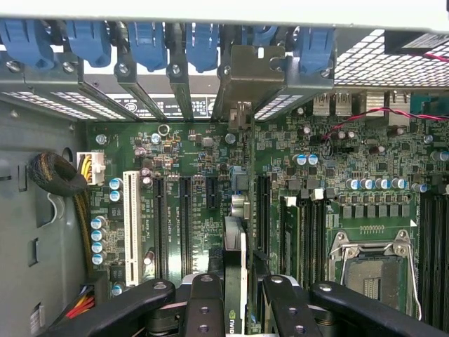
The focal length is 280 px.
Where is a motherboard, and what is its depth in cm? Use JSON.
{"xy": [327, 199], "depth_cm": 21.8}
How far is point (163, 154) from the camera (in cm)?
21.7
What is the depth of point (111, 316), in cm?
7.9
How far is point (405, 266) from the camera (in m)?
0.237
